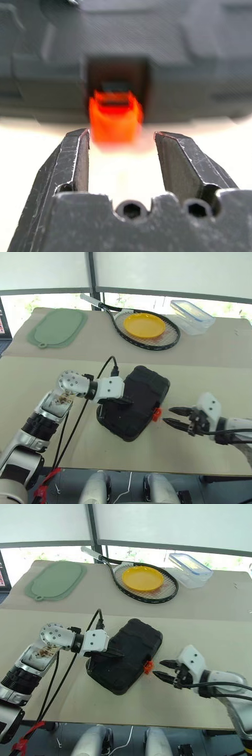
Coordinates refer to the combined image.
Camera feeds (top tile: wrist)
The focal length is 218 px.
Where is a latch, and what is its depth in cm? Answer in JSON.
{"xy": [115, 115], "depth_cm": 12.8}
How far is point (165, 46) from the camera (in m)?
0.12
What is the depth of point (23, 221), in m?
0.06
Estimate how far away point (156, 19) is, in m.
0.13
